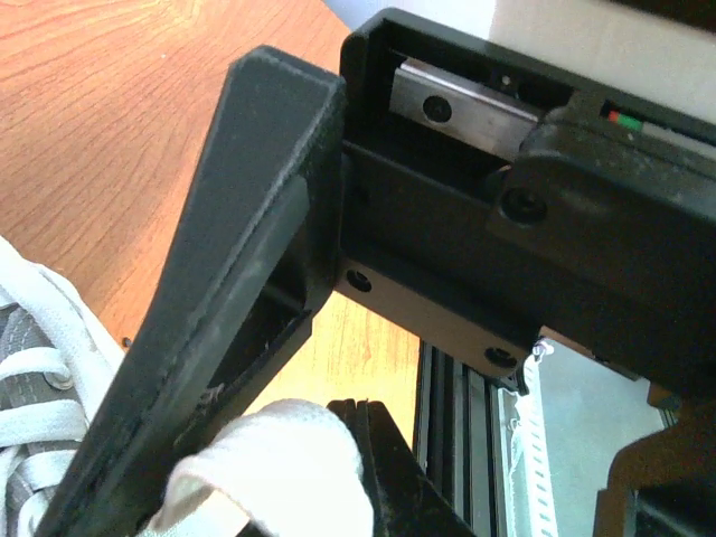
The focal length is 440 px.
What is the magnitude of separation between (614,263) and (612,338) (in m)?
0.026

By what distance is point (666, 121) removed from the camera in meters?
0.070

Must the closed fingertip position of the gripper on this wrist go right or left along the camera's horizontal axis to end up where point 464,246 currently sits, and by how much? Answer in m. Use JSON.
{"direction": "right", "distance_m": 0.022}

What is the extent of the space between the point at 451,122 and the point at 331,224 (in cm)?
3.2

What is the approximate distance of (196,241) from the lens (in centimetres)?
6.1

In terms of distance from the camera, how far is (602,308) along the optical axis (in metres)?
0.083

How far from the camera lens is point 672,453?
3.08 inches

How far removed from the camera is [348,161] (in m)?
0.089

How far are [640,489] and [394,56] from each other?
9.6 centimetres

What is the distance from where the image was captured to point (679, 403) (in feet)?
0.282

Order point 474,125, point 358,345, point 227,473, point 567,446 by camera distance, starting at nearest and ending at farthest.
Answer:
point 227,473 → point 474,125 → point 358,345 → point 567,446

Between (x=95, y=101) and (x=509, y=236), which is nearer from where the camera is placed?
(x=509, y=236)

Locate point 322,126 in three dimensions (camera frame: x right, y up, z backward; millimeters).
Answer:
(-5, 22, -66)

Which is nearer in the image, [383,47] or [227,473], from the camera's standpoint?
[227,473]

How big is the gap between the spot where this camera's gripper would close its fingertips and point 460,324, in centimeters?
3.3

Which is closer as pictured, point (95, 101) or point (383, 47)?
point (383, 47)

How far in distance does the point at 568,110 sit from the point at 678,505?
74 mm

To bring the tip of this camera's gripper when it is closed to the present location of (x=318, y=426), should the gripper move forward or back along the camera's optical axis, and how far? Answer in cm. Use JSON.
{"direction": "back", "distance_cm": 2.4}

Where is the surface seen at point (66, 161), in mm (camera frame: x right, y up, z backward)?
(-136, 52, -204)

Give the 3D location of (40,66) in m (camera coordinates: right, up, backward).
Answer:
(-0.156, 0.102, -0.216)

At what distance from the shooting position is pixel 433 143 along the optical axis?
89mm

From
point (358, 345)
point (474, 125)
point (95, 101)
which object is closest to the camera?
point (474, 125)

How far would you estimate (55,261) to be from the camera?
0.183 metres

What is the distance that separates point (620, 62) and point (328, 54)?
16.39 inches

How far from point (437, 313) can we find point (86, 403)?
10.5cm

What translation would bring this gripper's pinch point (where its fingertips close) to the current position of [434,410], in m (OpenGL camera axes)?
(0.058, -0.066, -0.221)

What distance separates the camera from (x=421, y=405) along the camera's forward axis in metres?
0.308
